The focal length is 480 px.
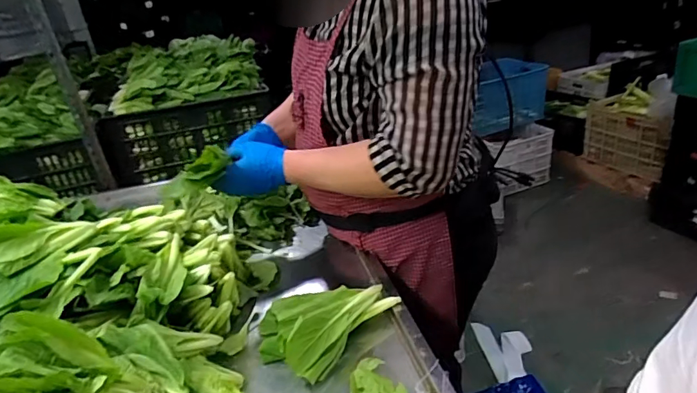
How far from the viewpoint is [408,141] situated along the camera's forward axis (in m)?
0.64

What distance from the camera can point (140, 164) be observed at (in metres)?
1.42

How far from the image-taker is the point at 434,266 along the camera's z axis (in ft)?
2.77

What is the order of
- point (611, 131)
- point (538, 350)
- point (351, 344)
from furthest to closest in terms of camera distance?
point (611, 131)
point (538, 350)
point (351, 344)

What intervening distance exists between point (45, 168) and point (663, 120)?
2361 millimetres

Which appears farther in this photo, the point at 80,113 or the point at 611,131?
the point at 611,131

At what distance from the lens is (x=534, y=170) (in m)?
2.57

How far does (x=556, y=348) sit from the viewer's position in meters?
1.65

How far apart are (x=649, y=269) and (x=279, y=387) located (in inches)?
72.60

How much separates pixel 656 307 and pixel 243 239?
157.8 cm

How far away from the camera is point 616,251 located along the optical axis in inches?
81.06

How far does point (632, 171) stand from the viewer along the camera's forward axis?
2.33 m

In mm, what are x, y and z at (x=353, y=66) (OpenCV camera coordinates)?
(7, -180, 668)

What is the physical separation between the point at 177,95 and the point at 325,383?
3.390 ft

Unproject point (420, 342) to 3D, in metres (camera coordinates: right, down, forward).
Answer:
(0.098, 0.198, 0.635)

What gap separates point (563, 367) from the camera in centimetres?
157.3

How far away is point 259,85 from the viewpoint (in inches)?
57.57

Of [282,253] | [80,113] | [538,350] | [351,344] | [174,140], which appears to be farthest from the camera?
[538,350]

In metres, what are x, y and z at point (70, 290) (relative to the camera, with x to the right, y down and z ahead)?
(-0.335, 0.114, 0.582)

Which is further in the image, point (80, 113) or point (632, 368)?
point (632, 368)

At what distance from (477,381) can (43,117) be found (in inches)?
60.28

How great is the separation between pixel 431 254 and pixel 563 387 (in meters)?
1.01

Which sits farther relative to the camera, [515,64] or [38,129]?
[515,64]
